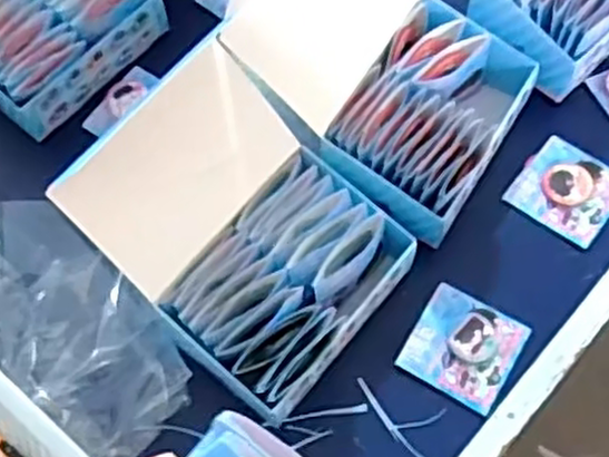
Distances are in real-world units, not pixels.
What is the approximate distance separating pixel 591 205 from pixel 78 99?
0.398 meters

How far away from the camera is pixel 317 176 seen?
21.31 inches

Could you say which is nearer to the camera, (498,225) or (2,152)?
(498,225)

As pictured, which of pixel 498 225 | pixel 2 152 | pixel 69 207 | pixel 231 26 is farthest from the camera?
pixel 2 152

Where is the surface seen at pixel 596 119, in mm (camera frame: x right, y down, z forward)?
(223, -83, 632)

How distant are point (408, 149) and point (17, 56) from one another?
0.300 meters

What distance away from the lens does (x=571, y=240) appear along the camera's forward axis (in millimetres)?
581

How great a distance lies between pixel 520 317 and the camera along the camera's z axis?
56.0cm

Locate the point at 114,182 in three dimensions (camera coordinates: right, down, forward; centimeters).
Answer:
(-11.3, -2.7, 47.6)

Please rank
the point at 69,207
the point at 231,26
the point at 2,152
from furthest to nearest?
the point at 2,152 > the point at 231,26 > the point at 69,207

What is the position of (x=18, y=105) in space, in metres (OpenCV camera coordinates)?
(-0.211, -0.091, 0.589)

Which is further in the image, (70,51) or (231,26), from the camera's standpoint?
(70,51)

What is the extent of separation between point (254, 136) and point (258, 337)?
0.130 metres

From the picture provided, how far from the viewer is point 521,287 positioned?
22.50 inches

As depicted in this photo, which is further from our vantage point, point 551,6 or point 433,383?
point 551,6

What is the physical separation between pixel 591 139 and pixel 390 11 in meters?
0.184

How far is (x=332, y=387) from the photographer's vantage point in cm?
54.2

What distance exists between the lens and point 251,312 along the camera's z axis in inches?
19.75

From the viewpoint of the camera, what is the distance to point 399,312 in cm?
56.5

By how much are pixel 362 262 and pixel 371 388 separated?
0.277ft

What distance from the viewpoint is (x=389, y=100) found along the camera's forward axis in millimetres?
567

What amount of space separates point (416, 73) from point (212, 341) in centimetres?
23.7

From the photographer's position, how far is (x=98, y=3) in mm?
613
